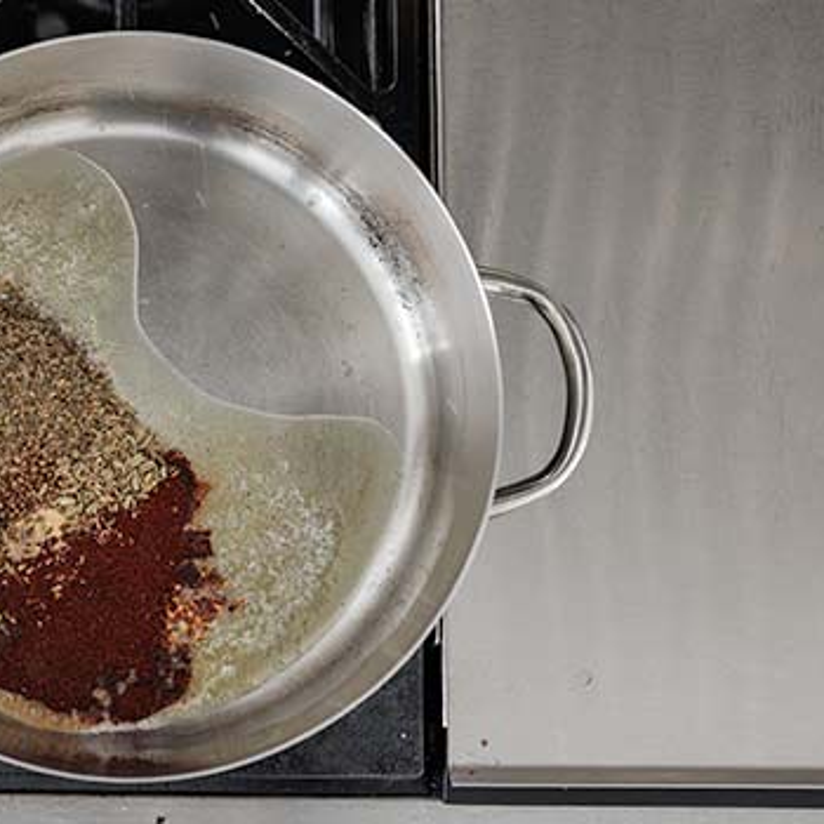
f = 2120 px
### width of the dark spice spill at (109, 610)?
around 11.4 cm

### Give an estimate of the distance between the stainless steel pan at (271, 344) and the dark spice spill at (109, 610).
around 14.1 cm

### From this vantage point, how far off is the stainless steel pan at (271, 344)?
around 94.9 cm

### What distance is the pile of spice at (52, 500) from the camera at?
around 92.2 cm

